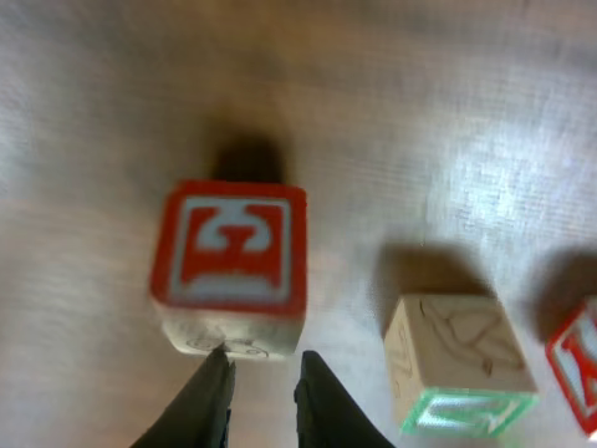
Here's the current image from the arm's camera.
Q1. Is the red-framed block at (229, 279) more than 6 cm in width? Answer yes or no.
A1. No

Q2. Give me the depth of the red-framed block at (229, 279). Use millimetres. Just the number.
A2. 75

